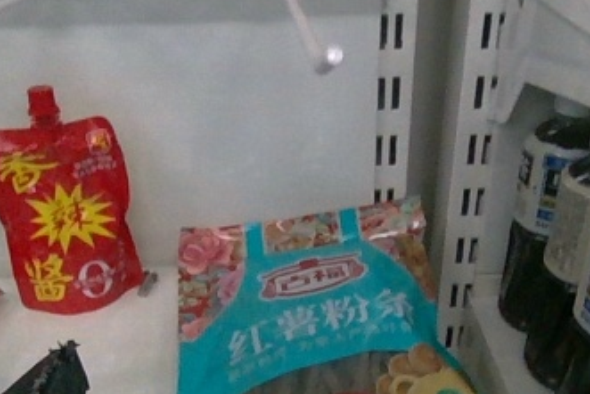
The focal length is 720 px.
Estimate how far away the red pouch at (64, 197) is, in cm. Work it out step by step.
True size ≈ 9.5 cm
Endpoints: (0, 218), (128, 178)
Size in the image = √((128 − 0)² + (218 − 178)²) = 134 px
Distance = focal length × true size / size in the image = 720 × 9.5 / 134 = 51.0 cm
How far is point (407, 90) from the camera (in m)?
0.57
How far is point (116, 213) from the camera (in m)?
0.54
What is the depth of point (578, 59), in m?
0.41
